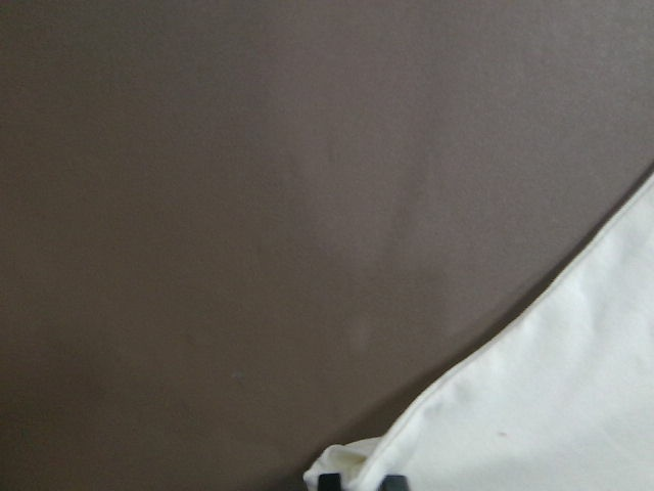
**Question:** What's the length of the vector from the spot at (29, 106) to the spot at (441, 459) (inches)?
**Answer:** 7.1 inches

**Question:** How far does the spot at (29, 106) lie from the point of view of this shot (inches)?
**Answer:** 6.1 inches

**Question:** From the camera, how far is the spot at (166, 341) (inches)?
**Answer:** 6.3 inches

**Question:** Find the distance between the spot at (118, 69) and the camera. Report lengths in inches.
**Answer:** 6.1 inches

